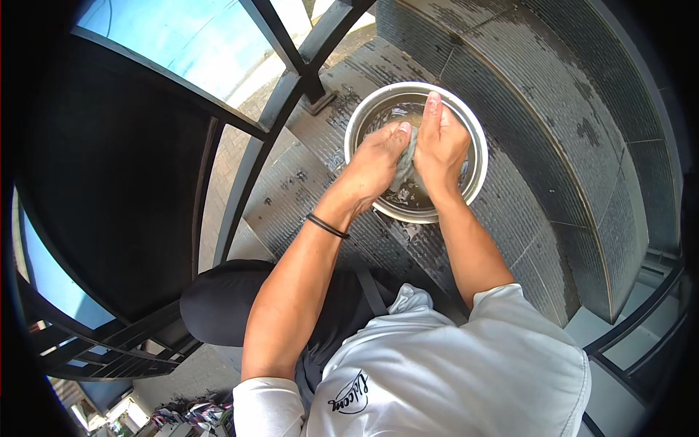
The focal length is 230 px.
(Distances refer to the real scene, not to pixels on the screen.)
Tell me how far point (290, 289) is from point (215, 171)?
2778mm

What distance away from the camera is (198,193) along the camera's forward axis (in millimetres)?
320

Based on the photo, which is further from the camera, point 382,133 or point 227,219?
point 227,219

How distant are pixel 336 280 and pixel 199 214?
0.30 metres

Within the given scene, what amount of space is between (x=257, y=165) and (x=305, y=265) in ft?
0.94

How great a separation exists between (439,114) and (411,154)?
2.43 inches

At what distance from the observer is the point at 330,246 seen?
9.77 inches

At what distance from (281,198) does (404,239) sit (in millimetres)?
356

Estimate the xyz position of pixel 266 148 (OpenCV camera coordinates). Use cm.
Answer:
(-17.1, -14.5, 38.8)

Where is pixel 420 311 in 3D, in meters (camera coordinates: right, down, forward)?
(0.113, 0.149, 0.357)

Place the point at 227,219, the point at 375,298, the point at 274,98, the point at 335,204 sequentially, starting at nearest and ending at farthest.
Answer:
1. the point at 335,204
2. the point at 274,98
3. the point at 375,298
4. the point at 227,219

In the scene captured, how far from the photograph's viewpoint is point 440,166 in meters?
0.25

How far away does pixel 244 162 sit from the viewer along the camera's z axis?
0.40 meters

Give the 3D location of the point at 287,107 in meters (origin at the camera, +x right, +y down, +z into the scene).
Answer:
(-0.115, -0.197, 0.329)

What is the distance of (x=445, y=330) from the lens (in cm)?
23.0

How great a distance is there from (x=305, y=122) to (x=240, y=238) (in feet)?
1.86

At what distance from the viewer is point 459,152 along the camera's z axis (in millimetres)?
235

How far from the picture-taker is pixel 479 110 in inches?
13.59

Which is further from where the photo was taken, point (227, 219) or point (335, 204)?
point (227, 219)

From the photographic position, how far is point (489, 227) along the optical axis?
39.5 cm

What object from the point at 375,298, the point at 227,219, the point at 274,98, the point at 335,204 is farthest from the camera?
the point at 227,219

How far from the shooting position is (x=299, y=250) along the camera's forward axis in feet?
0.77

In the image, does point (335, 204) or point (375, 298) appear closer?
point (335, 204)
